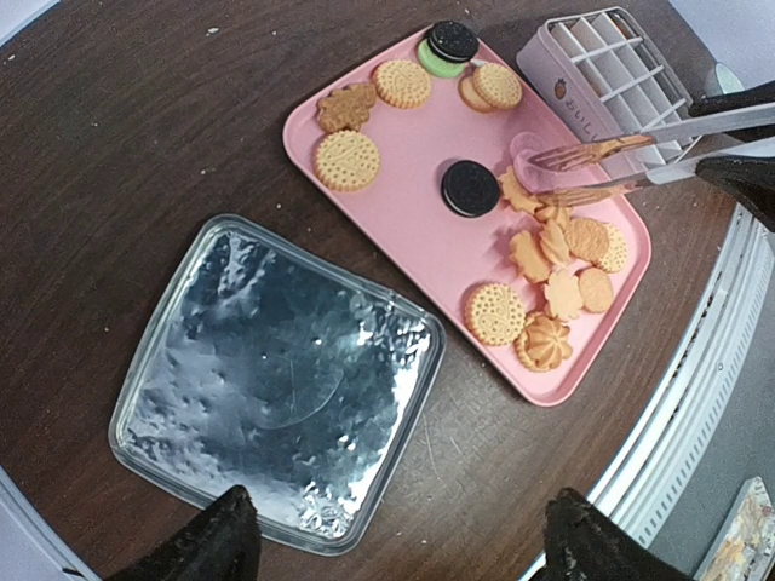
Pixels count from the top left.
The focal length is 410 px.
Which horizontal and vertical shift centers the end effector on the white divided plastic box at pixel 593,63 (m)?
0.196 m right, 0.172 m up
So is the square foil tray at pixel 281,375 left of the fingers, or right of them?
Left
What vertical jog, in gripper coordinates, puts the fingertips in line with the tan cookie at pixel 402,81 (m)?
0.127 m up
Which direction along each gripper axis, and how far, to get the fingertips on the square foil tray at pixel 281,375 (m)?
0.079 m left, 0.063 m down, 0.151 m forward
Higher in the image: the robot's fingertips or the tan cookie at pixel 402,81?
The tan cookie at pixel 402,81
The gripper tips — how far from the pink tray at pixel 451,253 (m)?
0.228 m
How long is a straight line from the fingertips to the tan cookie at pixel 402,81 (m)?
0.309 m
